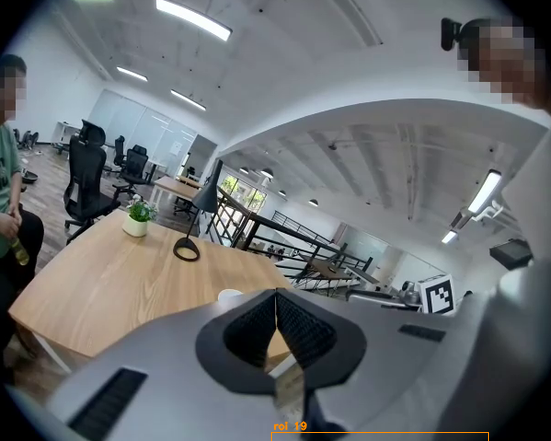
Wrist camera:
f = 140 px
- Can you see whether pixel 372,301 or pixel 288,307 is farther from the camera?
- Pixel 372,301.
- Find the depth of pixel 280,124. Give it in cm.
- 158.1 cm.
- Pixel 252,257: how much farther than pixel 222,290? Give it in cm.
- 51.1 cm.
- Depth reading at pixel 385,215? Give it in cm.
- 470.8 cm.
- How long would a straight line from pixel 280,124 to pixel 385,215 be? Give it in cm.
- 545.0 cm.
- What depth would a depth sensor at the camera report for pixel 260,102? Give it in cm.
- 291.2 cm.
